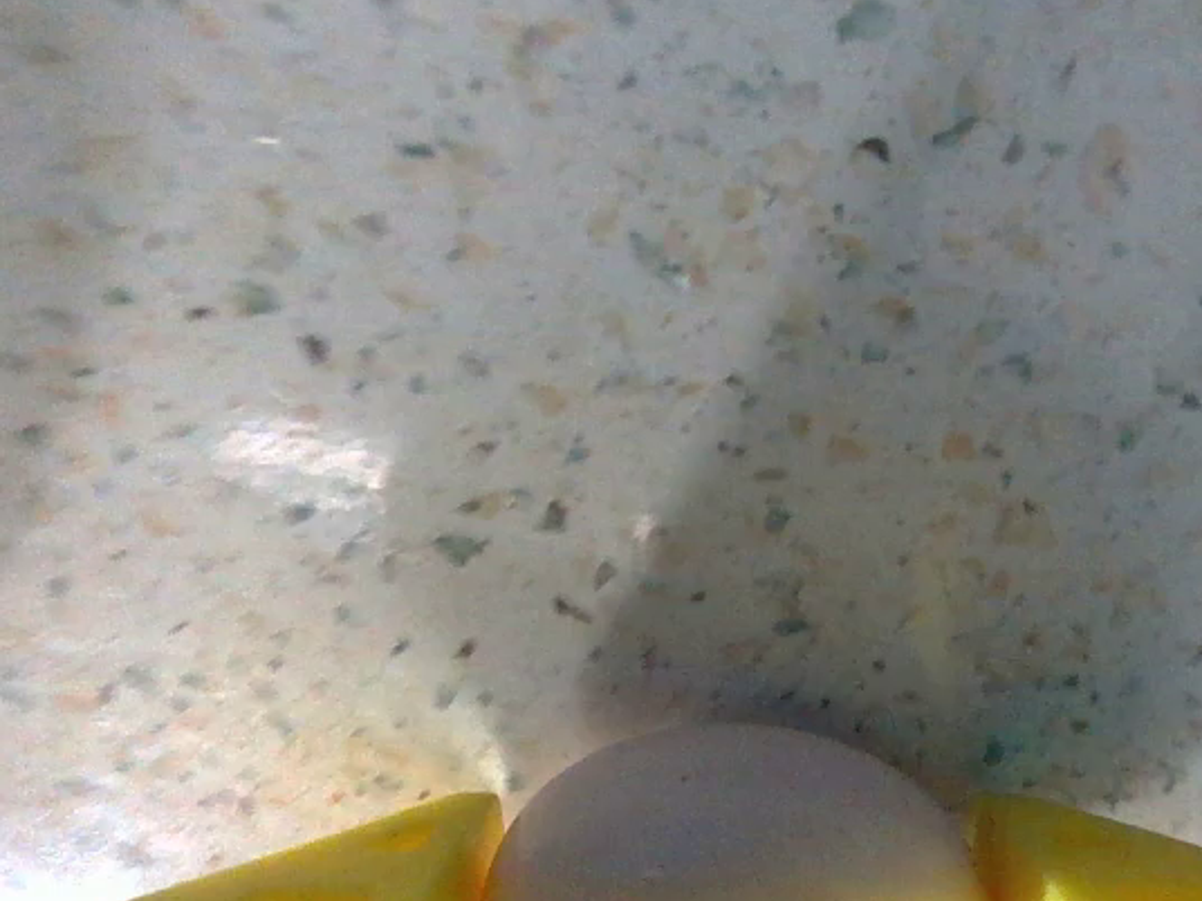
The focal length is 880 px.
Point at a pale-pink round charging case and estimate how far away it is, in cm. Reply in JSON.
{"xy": [736, 884], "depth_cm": 7.0}
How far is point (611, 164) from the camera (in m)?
0.064
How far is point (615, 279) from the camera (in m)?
0.068
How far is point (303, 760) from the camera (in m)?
0.096
